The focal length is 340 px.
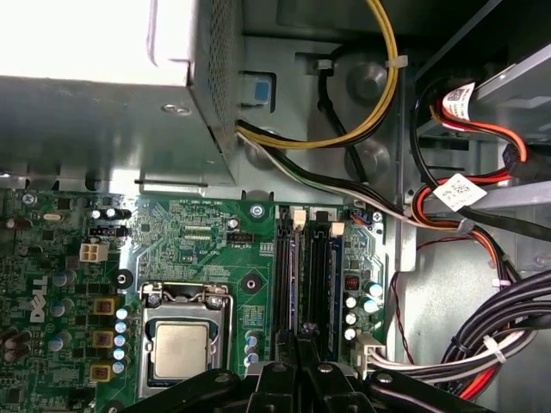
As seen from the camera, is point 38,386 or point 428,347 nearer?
point 38,386

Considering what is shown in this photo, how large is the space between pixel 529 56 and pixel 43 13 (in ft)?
0.501

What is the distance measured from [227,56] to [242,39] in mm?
83

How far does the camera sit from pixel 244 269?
0.663 feet

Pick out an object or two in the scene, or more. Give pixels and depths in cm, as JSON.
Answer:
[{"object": "power supply", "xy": [104, 120], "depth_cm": 8.6}, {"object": "processor socket", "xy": [181, 348], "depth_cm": 19.2}]

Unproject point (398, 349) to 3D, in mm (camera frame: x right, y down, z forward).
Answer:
(78, 87, 214)

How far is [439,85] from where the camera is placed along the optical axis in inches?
6.38

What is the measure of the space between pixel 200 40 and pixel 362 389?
98 mm

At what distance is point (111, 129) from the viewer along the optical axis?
9.5cm

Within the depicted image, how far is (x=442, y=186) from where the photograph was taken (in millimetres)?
142

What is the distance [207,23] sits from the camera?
77mm

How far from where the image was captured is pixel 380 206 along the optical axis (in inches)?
7.82

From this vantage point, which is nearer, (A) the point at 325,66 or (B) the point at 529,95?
(B) the point at 529,95

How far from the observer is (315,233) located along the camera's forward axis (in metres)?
0.196

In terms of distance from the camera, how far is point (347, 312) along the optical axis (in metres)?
0.195

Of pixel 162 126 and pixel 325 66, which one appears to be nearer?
pixel 162 126

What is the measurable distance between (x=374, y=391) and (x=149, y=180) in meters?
0.165

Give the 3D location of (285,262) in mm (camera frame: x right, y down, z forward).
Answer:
(6, 30, 199)
